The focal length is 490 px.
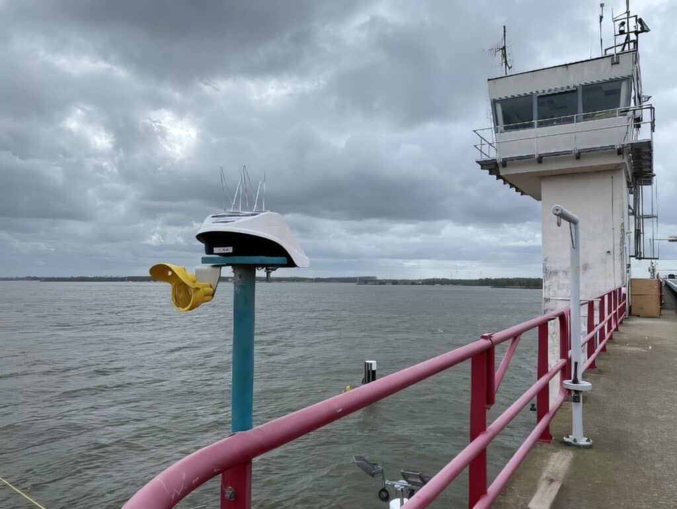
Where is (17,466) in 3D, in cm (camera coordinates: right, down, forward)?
(-773, 509, 1171)

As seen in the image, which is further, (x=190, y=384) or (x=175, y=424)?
(x=190, y=384)

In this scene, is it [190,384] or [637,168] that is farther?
[190,384]

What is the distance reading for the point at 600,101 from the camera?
14.9 metres

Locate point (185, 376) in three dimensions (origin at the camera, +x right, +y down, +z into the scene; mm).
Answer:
(-6902, 5486, 21938)

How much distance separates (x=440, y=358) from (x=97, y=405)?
17774 millimetres

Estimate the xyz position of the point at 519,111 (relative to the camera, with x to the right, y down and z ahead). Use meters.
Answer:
(5.99, -4.71, 16.05)

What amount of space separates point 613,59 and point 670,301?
19395 mm

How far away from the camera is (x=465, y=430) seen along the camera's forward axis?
1327 cm

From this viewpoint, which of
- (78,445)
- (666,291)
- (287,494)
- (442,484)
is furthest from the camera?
(666,291)

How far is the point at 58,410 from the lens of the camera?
648 inches

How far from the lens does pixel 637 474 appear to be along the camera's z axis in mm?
4016

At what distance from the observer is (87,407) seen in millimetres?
16844

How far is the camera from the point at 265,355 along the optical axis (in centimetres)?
2752

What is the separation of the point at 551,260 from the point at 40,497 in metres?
14.8

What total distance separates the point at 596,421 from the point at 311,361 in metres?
20.6

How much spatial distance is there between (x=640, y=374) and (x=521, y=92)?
10830 mm

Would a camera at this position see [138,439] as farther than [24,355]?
No

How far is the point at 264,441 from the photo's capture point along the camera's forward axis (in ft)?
4.49

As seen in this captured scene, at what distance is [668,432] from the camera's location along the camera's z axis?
16.7 feet

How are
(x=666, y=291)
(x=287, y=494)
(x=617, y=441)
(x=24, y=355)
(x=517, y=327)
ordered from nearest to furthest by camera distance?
(x=517, y=327) → (x=617, y=441) → (x=287, y=494) → (x=24, y=355) → (x=666, y=291)

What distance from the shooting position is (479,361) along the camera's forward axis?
285 cm

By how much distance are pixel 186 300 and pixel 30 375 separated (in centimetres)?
2398
